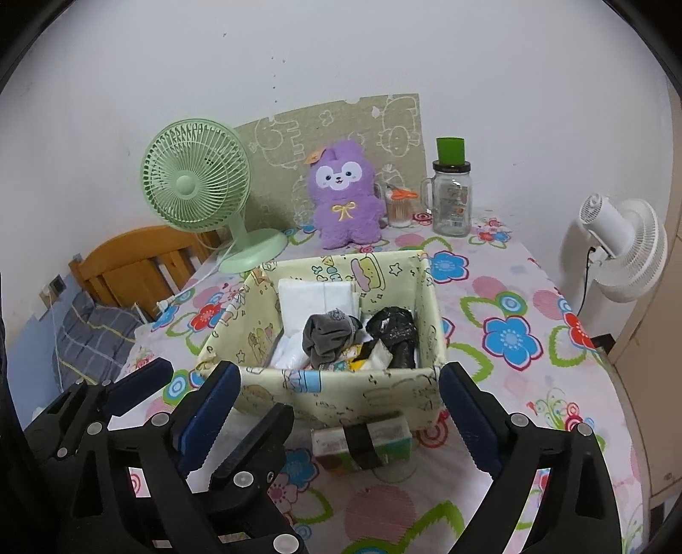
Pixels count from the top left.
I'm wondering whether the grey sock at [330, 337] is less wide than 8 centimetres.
yes
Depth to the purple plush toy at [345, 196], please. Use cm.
47.0 centimetres from the camera.
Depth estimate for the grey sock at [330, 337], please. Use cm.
That's 23.0 centimetres.
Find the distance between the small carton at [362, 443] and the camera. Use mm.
Looks like 167 millimetres.
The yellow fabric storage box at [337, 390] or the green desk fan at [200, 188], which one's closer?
The nearer one is the yellow fabric storage box.
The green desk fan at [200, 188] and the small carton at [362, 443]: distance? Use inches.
Straight line: 16.8 inches.
